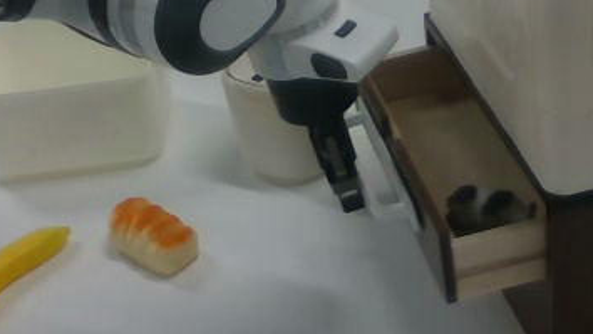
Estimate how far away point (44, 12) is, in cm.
77.3
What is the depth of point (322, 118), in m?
0.858
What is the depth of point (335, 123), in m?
0.865
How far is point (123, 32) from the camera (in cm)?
75.3
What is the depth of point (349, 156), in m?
0.915
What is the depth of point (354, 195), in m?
0.941
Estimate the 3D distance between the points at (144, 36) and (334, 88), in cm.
18.6
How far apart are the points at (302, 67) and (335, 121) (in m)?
0.072
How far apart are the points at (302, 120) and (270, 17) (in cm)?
13.4
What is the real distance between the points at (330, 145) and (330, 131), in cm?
1.3
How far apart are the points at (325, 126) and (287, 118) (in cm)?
3.4
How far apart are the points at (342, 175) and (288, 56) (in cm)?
12.2
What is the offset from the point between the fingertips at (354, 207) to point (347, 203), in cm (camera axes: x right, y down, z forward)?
-0.7, -0.5, -2.1
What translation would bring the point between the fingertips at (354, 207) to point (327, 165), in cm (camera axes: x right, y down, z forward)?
-2.7, -4.2, -5.2
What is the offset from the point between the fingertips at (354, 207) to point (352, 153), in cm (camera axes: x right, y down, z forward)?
-0.4, -5.3, -5.7
